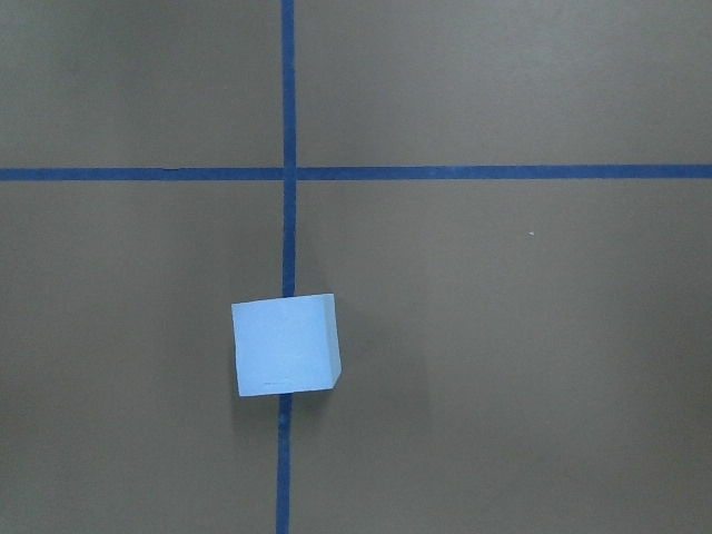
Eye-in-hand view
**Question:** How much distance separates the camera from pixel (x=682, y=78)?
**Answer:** approximately 376 millimetres

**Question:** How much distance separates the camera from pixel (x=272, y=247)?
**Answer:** approximately 399 millimetres

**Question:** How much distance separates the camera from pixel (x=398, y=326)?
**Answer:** approximately 388 millimetres

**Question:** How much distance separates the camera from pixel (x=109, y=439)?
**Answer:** approximately 406 millimetres

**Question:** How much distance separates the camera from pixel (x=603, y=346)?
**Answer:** approximately 375 millimetres

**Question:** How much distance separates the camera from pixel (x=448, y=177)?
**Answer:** approximately 388 millimetres

